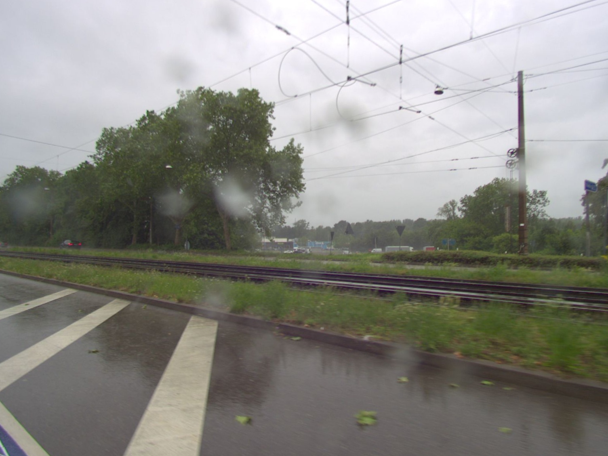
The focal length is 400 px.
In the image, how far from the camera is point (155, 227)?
68.3 m

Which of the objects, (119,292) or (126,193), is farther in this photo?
(126,193)

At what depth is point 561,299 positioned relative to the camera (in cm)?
889

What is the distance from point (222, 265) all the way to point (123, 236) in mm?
47051

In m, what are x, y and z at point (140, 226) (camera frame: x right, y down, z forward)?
(-26.15, -0.28, 65.08)

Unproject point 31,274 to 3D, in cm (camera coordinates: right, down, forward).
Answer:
(-1016, 170, 1519)

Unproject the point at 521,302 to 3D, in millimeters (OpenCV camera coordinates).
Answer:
(4440, 1481, 8153)

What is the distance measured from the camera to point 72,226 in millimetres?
75934

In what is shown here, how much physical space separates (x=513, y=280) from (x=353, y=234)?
24.8m

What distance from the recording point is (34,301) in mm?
9704

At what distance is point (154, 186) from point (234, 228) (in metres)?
13.7

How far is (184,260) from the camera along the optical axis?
78.3ft

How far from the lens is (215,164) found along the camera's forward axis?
48.0 m

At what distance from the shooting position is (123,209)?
63.5m

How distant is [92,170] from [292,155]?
112 feet

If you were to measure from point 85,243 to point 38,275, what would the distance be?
6458cm

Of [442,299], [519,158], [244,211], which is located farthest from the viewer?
[244,211]

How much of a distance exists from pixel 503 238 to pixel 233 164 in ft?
173

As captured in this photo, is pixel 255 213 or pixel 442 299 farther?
pixel 255 213

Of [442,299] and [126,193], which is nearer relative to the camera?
[442,299]

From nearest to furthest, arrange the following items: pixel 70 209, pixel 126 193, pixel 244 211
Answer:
pixel 126 193 < pixel 244 211 < pixel 70 209

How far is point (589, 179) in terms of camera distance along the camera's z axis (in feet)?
70.8

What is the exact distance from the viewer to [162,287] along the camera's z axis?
9.57 m
